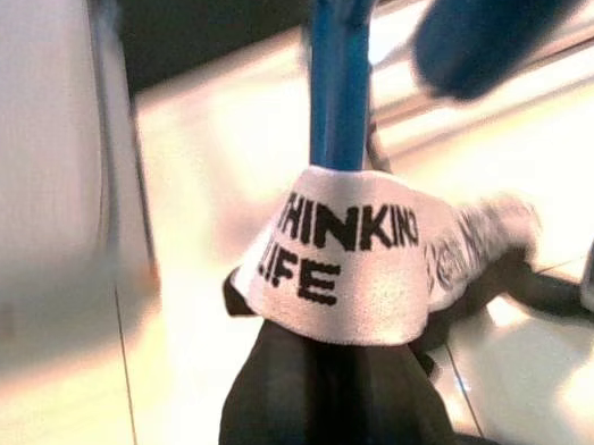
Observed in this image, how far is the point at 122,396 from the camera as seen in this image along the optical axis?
0.753 m

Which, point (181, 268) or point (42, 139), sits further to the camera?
point (181, 268)

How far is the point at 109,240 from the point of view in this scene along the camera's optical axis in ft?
1.912

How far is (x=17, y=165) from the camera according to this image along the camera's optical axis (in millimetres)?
539

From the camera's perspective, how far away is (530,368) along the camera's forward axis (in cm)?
64.0

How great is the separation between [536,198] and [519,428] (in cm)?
34.0

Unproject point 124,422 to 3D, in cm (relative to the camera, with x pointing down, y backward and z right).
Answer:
(33.0, -73.8, -28.4)

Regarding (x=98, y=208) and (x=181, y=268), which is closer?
(x=98, y=208)

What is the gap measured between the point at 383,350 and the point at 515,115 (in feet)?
2.639

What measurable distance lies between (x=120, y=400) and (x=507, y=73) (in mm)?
810

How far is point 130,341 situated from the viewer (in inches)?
30.84

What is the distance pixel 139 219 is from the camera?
68.7 cm

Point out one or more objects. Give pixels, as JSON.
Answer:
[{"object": "white printed band", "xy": [344, 271]}]

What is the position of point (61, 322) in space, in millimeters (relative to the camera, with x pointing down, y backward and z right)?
(183, -819, -427)

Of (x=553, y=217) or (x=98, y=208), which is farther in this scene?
(x=553, y=217)

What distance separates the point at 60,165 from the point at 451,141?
1.923 ft

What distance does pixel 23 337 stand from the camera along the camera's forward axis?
0.825 metres

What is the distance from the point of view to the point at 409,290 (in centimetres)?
7.3
